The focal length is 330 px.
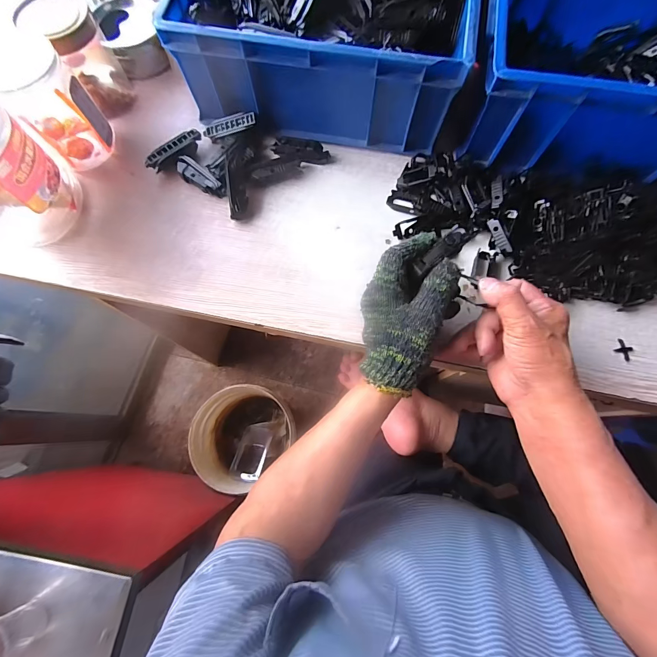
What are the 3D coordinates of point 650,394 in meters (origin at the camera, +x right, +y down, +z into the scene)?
(0.346, 0.071, 0.357)

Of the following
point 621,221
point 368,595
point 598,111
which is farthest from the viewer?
point 621,221

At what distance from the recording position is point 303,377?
45.43 inches

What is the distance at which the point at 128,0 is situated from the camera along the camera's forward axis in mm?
463

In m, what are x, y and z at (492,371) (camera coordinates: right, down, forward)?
(0.162, 0.043, 0.329)

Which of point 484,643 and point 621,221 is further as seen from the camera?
point 621,221

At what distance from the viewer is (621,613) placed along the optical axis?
0.24 meters

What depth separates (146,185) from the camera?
17.34 inches

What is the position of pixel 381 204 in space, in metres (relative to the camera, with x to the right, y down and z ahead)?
(0.068, -0.160, 0.429)

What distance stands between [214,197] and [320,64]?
0.19 meters

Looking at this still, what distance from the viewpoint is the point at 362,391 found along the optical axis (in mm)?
318

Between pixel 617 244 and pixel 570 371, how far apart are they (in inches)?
8.26

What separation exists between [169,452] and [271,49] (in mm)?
1110

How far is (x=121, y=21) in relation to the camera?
0.46 metres

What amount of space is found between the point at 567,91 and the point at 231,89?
368mm

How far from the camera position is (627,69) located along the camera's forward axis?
0.45m

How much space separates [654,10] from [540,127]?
27.9cm

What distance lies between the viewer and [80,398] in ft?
3.38

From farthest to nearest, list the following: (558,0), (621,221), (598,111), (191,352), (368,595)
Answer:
(191,352) → (558,0) → (621,221) → (598,111) → (368,595)

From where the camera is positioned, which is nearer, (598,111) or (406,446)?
(598,111)

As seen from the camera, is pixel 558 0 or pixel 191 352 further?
pixel 191 352

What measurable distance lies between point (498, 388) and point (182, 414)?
104.6cm

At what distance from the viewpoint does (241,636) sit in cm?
23.0
